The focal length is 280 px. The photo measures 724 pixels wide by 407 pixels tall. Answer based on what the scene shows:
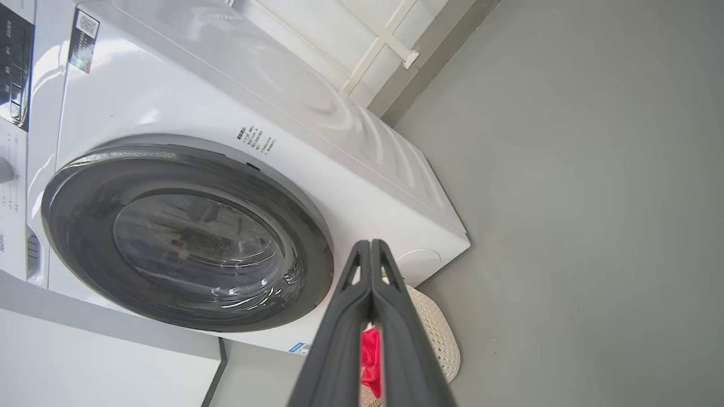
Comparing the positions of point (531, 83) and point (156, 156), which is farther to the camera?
point (531, 83)

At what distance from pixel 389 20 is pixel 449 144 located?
68.8 cm

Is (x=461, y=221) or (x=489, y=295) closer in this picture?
(x=489, y=295)

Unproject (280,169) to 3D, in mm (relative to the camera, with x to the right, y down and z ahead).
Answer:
(-127, -95, 448)

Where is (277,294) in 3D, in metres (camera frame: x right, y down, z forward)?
(-0.181, 0.144, 0.616)

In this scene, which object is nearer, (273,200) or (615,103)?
(273,200)

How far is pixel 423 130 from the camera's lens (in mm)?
1044

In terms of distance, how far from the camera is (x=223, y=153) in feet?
1.297

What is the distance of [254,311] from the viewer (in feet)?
2.115

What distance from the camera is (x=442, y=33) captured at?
3.584 feet

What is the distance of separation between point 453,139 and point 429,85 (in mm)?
441

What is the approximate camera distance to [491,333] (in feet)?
1.733

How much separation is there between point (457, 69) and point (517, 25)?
231 millimetres

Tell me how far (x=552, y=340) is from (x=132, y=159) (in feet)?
2.233

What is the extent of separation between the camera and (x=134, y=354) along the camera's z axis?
1.606 m

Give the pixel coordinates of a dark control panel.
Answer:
(12, 73)

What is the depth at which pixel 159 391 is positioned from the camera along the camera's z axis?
178.0 centimetres

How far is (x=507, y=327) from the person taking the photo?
0.508 meters
